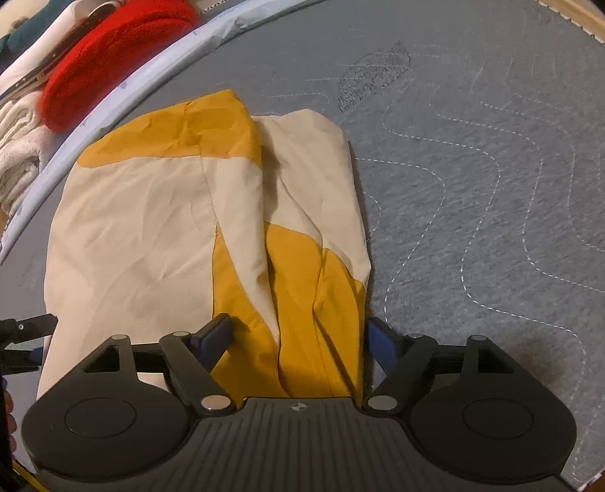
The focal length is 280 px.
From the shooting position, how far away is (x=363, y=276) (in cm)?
15.2

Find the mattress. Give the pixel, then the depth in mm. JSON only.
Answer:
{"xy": [491, 189], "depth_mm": 160}

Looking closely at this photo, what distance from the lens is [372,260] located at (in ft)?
0.550

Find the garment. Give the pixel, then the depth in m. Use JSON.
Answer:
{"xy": [151, 226], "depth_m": 0.172}

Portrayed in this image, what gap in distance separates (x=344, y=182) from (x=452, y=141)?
10.4cm

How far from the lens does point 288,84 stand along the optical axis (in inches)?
11.34

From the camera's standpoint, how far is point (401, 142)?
0.200m

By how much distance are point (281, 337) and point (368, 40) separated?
0.374 meters

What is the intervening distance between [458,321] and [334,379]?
77 mm

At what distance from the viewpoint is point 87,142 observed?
0.525 meters

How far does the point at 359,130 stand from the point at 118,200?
202 millimetres

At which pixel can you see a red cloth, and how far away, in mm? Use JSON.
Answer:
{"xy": [113, 49], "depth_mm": 481}

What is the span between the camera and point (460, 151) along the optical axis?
0.588 ft

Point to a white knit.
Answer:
[19, 158]

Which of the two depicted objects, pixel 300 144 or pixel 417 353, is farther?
pixel 300 144

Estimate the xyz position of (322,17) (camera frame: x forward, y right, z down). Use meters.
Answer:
(0.375, 0.038, -0.428)

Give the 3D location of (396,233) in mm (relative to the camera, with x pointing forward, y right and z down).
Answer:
(171, 60, -13)

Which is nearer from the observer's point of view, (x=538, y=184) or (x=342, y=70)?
(x=538, y=184)

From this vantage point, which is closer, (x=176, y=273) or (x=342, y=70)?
(x=176, y=273)

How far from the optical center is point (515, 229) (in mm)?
143

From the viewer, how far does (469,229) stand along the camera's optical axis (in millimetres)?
155
